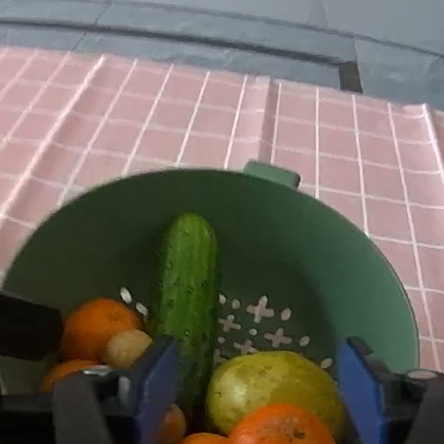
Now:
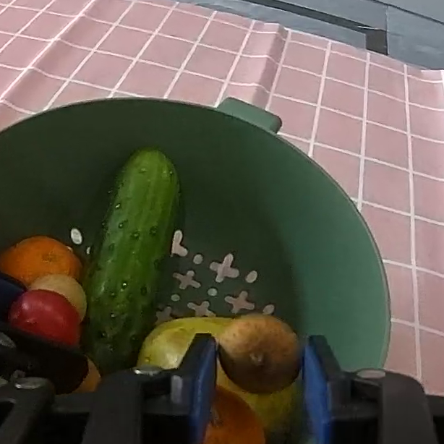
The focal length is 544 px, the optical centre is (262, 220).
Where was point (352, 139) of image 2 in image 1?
[352, 181]
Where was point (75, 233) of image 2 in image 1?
[124, 292]
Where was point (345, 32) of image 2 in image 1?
[318, 68]
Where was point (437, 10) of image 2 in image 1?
[404, 35]
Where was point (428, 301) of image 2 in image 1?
[438, 316]
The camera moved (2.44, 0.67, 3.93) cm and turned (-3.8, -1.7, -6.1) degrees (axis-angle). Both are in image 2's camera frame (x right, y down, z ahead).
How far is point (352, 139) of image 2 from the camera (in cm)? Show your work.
In image 1: (352, 181)
Lens distortion: small
With the camera's turn undone = (352, 181) rotated by (3.8, 1.7, 6.1) degrees = (375, 155)
Shift in x = 375 - 352 = 23 px
Pixels from centre = 375 - 262 = 113 px
Depth = (focal length * move right - pixels from centre * move ahead) / shift = (544 * 2.44 - 113 * 3.93) / 23 = (1327.36 - 444.09) / 23 = 883.27 / 23 = 38.4 cm
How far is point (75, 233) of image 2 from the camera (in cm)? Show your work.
In image 1: (124, 292)
Lens distortion: too large to triangulate
Depth ~ 27.4 cm
